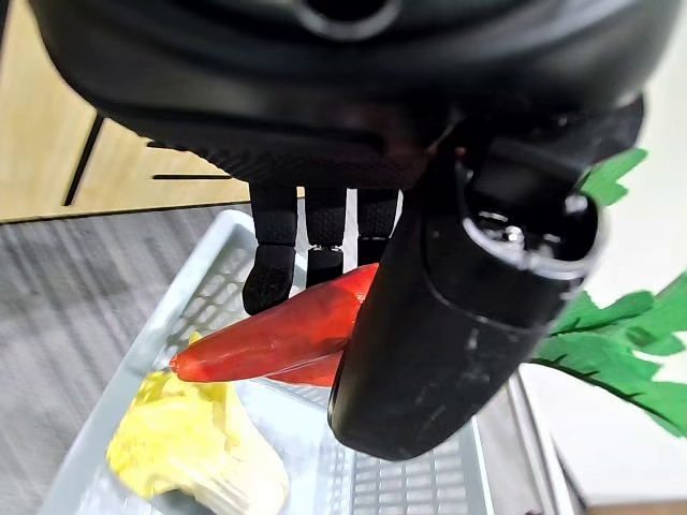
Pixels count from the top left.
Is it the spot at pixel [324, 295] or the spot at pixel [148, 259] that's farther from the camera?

The spot at pixel [148, 259].

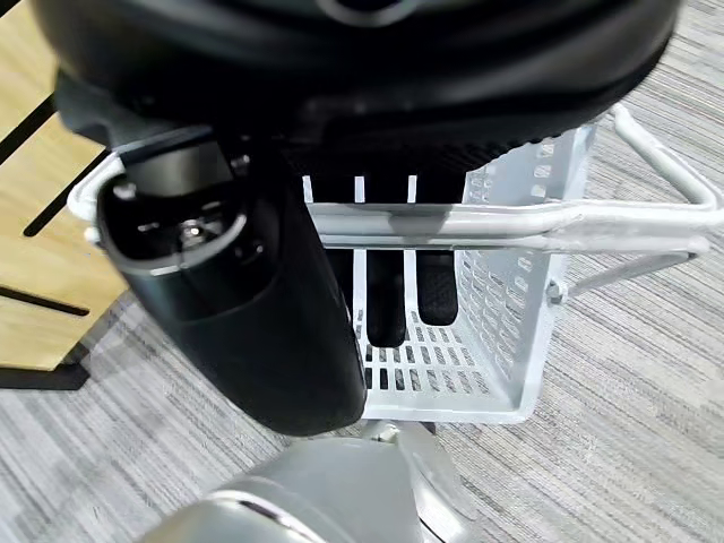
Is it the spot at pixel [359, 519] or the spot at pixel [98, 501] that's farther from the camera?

The spot at pixel [98, 501].

